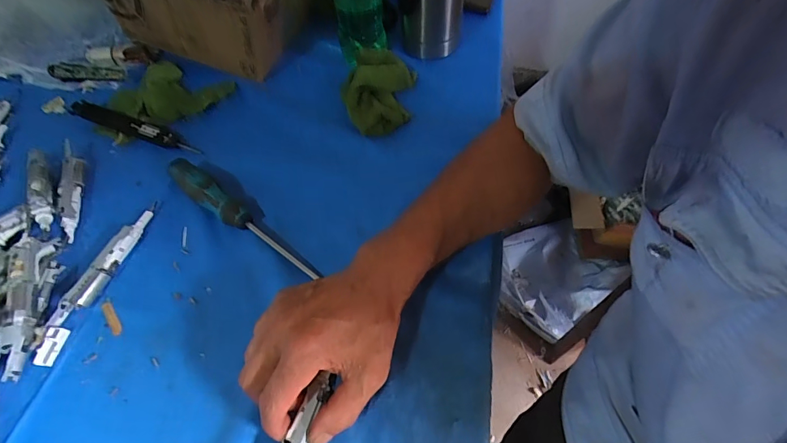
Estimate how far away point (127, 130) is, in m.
0.457
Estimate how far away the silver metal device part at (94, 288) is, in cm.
37.6
